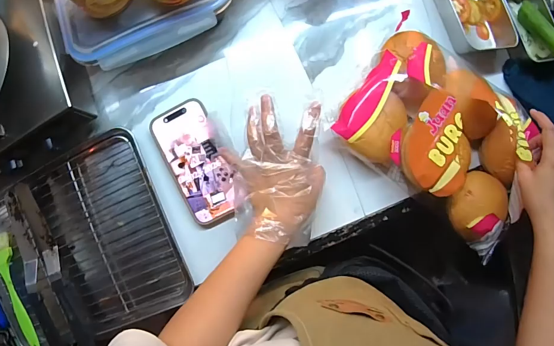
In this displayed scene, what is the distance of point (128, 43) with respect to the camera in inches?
15.41

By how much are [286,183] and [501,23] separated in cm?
42.5

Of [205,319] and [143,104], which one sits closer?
[205,319]

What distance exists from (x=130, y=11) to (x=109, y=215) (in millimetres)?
270

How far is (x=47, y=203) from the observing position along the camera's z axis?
0.473 meters

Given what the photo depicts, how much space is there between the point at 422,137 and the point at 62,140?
1.441ft

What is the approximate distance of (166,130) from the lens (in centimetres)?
44.9

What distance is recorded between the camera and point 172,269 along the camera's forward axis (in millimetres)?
458

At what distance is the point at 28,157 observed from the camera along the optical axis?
400 mm

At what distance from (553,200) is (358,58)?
0.296 metres

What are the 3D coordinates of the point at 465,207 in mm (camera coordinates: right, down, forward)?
(242, 37, 428)

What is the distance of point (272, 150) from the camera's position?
377 mm

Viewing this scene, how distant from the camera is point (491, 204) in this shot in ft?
1.383

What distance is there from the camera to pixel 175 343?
1.045ft

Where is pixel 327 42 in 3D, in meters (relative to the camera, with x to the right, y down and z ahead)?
(0.070, -0.178, 0.476)

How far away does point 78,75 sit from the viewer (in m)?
0.445

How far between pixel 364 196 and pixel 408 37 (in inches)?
8.55

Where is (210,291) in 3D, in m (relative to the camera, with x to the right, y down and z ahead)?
(-0.066, 0.117, 0.350)

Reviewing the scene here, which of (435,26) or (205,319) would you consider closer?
(205,319)

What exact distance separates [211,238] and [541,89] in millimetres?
567
